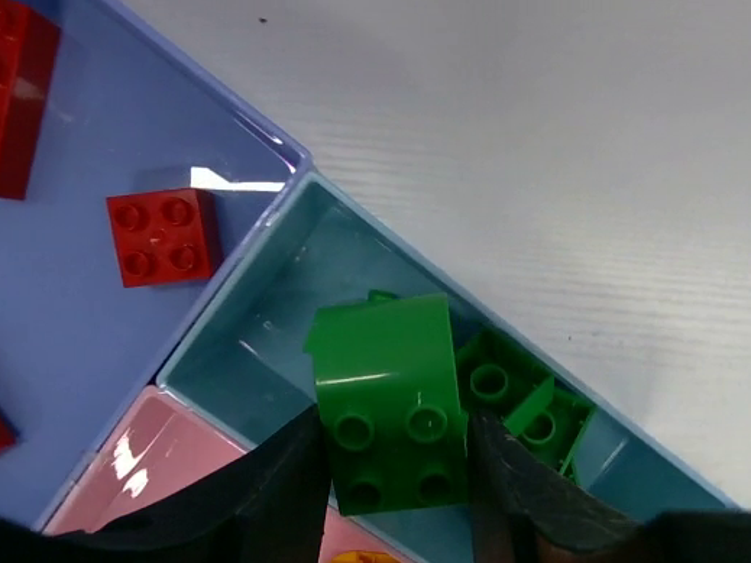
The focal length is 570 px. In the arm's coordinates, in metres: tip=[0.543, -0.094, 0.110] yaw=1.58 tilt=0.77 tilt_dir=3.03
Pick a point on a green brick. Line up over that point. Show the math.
Green brick: at (392, 418)
Where the gripper would land: (397, 419)
Error right in the image ≈ -0.002 m
Error up in the image ≈ 0.004 m
Image right, in the arm's axes = (cos(yaw), sin(yaw)) = (cos(1.58), sin(1.58)) = (-0.009, 1.000)
Image up, in the arm's axes = (-sin(yaw), cos(yaw)) = (-1.000, -0.009)
Move = error right × image right + error up × image up = -0.002 × (-0.009, 1.000) + 0.004 × (-1.000, -0.009) = (-0.004, -0.002) m
New position = tip + move = (0.543, -0.094) + (-0.004, -0.002) = (0.539, -0.096) m
Distance to move = √((-0.004)² + (-0.002)²) = 0.004 m
Lined up to begin with (within 0.02 m)? 0.004 < 0.02, so yes
